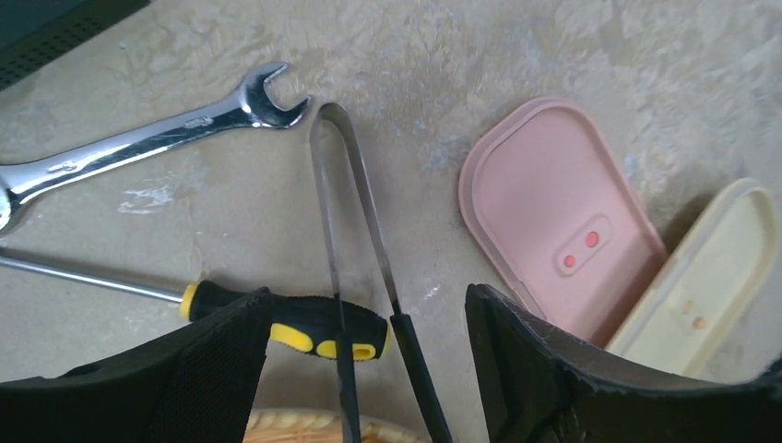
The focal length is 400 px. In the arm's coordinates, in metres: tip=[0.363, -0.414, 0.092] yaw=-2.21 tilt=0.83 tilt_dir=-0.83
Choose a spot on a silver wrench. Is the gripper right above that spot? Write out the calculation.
Silver wrench: pixel (245, 110)
Going straight down, the gripper lands at: (353, 264)
Offset right in the image ~ -0.055 m
Offset up in the image ~ 0.080 m
Image right, in the arm's axes = (cos(yaw), sin(yaw)) = (cos(-2.21), sin(-2.21)) = (-0.597, -0.803)
Image up, in the arm's axes = (-sin(yaw), cos(yaw)) = (0.803, -0.597)
Move = offset right * image right + offset up * image up = -0.055 * (-0.597, -0.803) + 0.080 * (0.803, -0.597) = (0.097, -0.004) m
Goal = tip + move = (0.363, -0.414) + (0.097, -0.004) = (0.460, -0.418) m
Length of the move = sqrt(0.097**2 + (-0.004)**2) = 0.097 m
Lined up (within 0.02 m)? 0.097 >= 0.02, so no
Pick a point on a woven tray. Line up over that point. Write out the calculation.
Woven tray: pixel (275, 425)
Going straight down, the gripper lands at: (353, 264)
Offset right in the image ~ -0.039 m
Offset up in the image ~ -0.068 m
Image right, in the arm's axes = (cos(yaw), sin(yaw)) = (cos(-2.21), sin(-2.21)) = (-0.597, -0.803)
Image up, in the arm's axes = (-sin(yaw), cos(yaw)) = (0.803, -0.597)
Move = offset right * image right + offset up * image up = -0.039 * (-0.597, -0.803) + (-0.068) * (0.803, -0.597) = (-0.031, 0.072) m
Goal = tip + move = (0.363, -0.414) + (-0.031, 0.072) = (0.332, -0.342) m
Length of the move = sqrt((-0.031)**2 + 0.072**2) = 0.078 m
Lined up before moving (within 0.02 m)? 0.078 >= 0.02, so no
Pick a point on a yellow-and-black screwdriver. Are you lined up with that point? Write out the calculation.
Yellow-and-black screwdriver: pixel (305, 327)
Going straight down, the gripper lands at: (353, 264)
Offset right in the image ~ -0.025 m
Offset up in the image ~ -0.026 m
Image right, in the arm's axes = (cos(yaw), sin(yaw)) = (cos(-2.21), sin(-2.21)) = (-0.597, -0.803)
Image up, in the arm's axes = (-sin(yaw), cos(yaw)) = (0.803, -0.597)
Move = offset right * image right + offset up * image up = -0.025 * (-0.597, -0.803) + (-0.026) * (0.803, -0.597) = (-0.006, 0.036) m
Goal = tip + move = (0.363, -0.414) + (-0.006, 0.036) = (0.357, -0.378) m
Length of the move = sqrt((-0.006)**2 + 0.036**2) = 0.036 m
Lined up (within 0.02 m)? 0.036 >= 0.02, so no
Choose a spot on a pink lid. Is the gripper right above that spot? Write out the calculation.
Pink lid: pixel (562, 231)
Going straight down, the gripper lands at: (353, 264)
Offset right in the image ~ 0.128 m
Offset up in the image ~ 0.018 m
Image right, in the arm's axes = (cos(yaw), sin(yaw)) = (cos(-2.21), sin(-2.21)) = (-0.597, -0.803)
Image up, in the arm's axes = (-sin(yaw), cos(yaw)) = (0.803, -0.597)
Move = offset right * image right + offset up * image up = 0.128 * (-0.597, -0.803) + 0.018 * (0.803, -0.597) = (-0.062, -0.114) m
Goal = tip + move = (0.363, -0.414) + (-0.062, -0.114) = (0.301, -0.528) m
Length of the move = sqrt((-0.062)**2 + (-0.114)**2) = 0.130 m
Lined up (within 0.02 m)? 0.130 >= 0.02, so no
